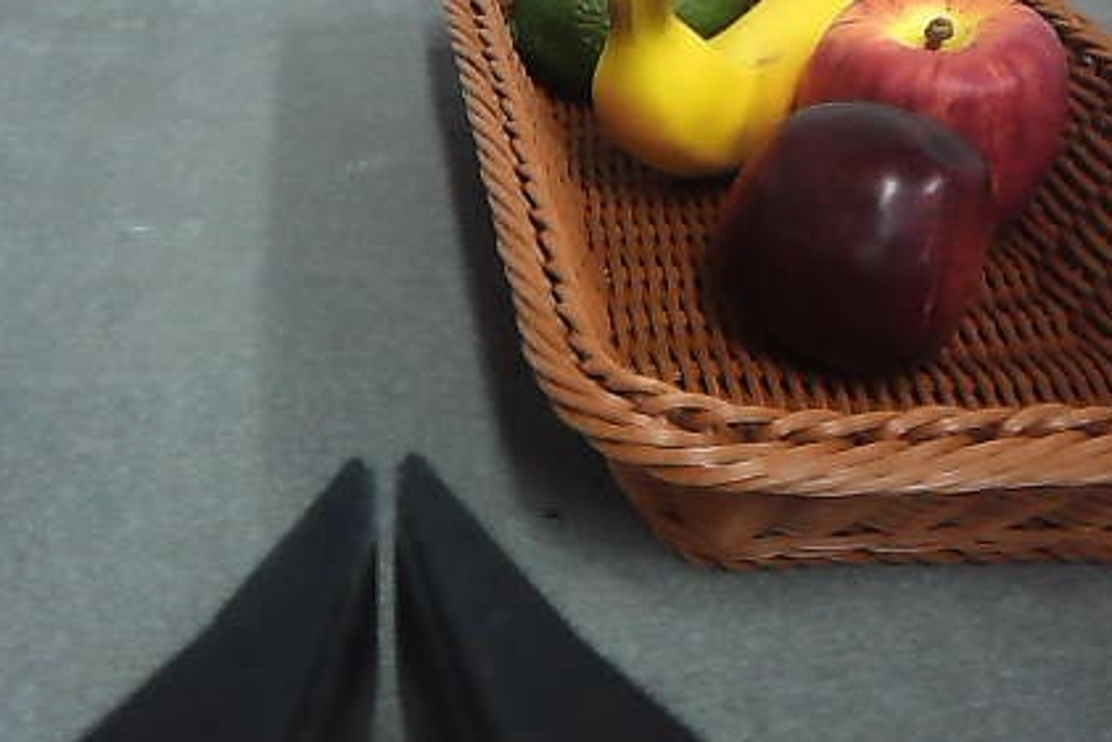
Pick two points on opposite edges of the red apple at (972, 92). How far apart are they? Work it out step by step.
Physical size ≈ 6.6 cm
Endpoints: (843, 14), (1059, 146)
Size in pixels = sqrt((1059 - 843)^2 + (146 - 14)^2) = 253 px
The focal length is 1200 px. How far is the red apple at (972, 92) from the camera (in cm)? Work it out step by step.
Distance = focal length * physical size / size in pixels = 1200 * 6.6 / 253 = 31.3 cm
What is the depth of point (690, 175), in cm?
35.9
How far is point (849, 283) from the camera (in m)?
0.28
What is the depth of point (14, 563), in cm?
26.2
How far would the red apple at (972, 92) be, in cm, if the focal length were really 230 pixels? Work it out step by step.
Distance = focal length * physical size / size in pixels = 230 * 6.6 / 253 = 6.0 cm
